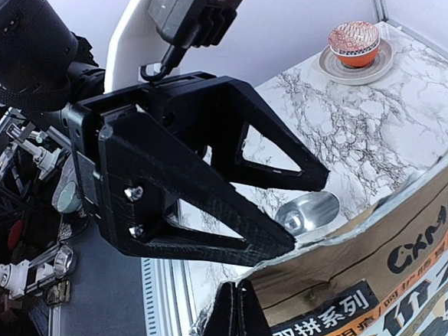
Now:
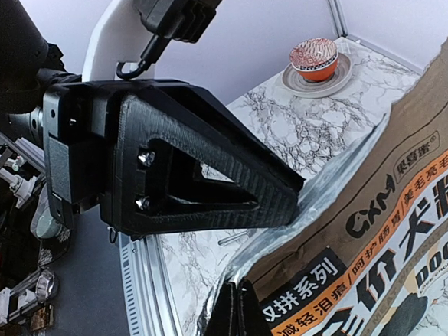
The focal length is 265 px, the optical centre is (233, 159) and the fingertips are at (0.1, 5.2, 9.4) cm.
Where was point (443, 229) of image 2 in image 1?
out of view
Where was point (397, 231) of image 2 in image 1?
[437, 262]
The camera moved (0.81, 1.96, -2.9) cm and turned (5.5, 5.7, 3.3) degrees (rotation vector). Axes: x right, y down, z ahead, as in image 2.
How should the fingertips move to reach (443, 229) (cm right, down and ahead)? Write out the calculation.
In image 1: out of view, so can't triangulate
Depth by eye ≈ 16.4 cm
Right of the camera ≈ 17.2 cm
Down from the camera ≈ 5.8 cm
Offset = (right, down, depth) − fingertips = (17.2, 5.8, 16.4) − (0.1, 5.2, 9.4) = (17.1, 0.6, 7.0) cm
Would closing now pinch that exact spot? no
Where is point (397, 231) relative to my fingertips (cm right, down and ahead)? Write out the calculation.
In image 1: (437, 262)
Lens distortion: too large to triangulate
Depth by eye ≈ 13.8 cm
Right of the camera ≈ 10.1 cm
Down from the camera ≈ 4.5 cm
Offset = (right, down, depth) − fingertips = (10.1, 4.5, 13.8) − (0.1, 5.2, 9.4) = (10.0, -0.7, 4.4) cm
Would closing now pinch that exact spot? no
